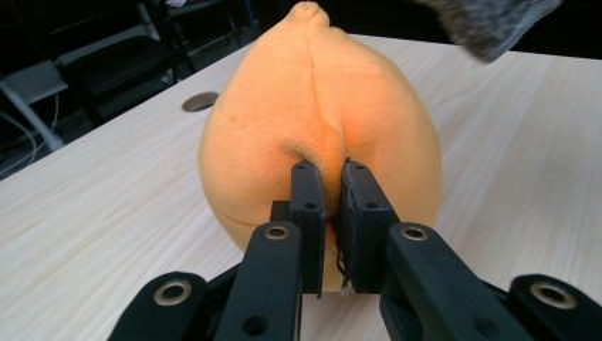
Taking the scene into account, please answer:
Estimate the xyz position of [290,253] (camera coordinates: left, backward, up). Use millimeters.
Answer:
(2, -64, -17)

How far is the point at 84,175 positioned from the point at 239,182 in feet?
0.951

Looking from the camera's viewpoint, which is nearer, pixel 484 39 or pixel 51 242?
pixel 484 39

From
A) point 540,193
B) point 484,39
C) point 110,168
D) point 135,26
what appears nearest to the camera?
point 484,39

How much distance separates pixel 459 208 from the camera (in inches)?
8.36

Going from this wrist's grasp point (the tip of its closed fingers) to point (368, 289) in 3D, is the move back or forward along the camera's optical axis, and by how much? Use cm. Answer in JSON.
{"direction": "back", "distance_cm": 3.5}

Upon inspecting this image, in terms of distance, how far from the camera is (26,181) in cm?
32.7

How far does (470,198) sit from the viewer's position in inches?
8.54

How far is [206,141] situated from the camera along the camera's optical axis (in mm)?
124

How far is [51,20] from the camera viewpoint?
1.281 m

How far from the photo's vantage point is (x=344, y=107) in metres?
0.102

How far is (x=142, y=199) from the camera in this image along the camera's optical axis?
0.273 metres

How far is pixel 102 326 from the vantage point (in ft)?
0.623

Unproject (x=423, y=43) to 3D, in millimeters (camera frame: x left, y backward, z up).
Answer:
(-167, -418, 174)

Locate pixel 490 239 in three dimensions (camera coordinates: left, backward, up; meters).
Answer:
(-0.118, -0.191, -0.043)

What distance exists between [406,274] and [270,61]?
0.084 meters

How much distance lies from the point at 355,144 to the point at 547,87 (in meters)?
0.303

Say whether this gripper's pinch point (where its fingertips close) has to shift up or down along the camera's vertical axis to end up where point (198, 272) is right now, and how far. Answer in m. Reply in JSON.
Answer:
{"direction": "down", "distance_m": 0.061}

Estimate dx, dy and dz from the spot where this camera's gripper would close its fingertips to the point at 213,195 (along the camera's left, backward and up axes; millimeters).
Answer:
(43, -3, -2)

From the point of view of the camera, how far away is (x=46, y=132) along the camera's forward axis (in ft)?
5.595

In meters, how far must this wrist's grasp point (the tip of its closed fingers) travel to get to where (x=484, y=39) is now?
0.103

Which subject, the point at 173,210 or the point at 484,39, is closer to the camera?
the point at 484,39

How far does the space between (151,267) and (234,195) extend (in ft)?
0.485

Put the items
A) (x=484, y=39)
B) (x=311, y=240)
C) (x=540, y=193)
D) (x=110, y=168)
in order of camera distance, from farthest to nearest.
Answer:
1. (x=110, y=168)
2. (x=540, y=193)
3. (x=484, y=39)
4. (x=311, y=240)

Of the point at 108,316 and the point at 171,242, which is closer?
the point at 108,316

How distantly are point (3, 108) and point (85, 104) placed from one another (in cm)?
85.8

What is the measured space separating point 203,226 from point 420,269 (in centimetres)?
20.6
